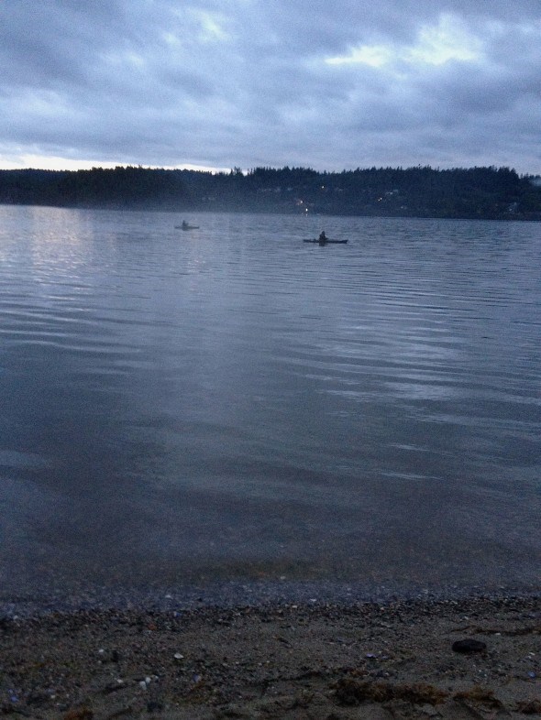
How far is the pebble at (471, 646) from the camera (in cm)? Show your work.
Opposite edges: (451, 646), (486, 646)
Physical span ~ 24.3 cm
Span in pixels = 486 - 451 = 35 px
Focal length ~ 730 px
Depth = focal length * physical span / span in pixels = 730 * 24.3 / 35 = 506.8 cm
